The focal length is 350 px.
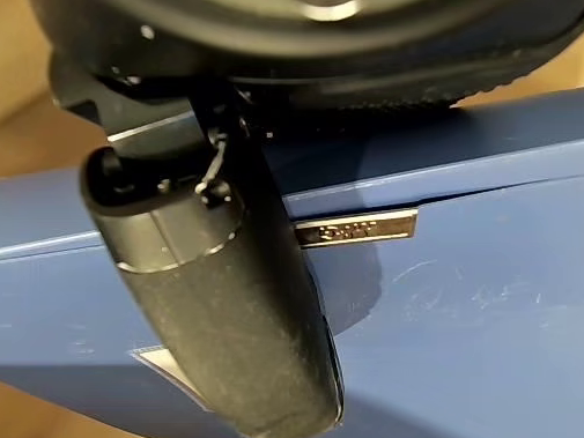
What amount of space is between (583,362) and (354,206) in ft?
0.278

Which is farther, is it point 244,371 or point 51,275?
point 51,275

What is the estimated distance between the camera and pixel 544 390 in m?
0.104

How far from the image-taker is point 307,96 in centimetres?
6.1

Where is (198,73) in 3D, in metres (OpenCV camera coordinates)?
(-0.014, -0.022, 0.054)

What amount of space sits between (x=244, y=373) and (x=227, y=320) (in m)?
0.015

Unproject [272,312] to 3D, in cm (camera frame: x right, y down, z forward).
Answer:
(-0.3, 1.6, 6.1)

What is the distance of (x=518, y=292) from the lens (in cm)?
7.8

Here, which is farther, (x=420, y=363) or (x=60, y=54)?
(x=420, y=363)

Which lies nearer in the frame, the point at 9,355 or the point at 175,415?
the point at 9,355

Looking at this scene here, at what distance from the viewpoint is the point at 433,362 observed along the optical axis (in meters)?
0.098

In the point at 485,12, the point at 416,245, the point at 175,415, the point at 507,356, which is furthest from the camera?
the point at 175,415

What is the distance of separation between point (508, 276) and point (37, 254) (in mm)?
105

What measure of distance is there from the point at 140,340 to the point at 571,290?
0.366 ft

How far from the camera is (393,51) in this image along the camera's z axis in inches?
2.00

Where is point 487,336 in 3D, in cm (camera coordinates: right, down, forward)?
(5.1, 3.1, 8.9)

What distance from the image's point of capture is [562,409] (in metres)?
0.111

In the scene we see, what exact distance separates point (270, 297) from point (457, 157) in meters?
0.041

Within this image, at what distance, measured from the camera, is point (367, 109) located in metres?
0.067

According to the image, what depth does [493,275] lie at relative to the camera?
76 mm

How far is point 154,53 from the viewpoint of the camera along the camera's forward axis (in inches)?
2.03

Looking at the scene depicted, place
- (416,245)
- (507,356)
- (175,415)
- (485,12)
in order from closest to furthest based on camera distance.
(485,12) < (416,245) < (507,356) < (175,415)

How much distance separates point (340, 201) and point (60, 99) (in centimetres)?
4.9
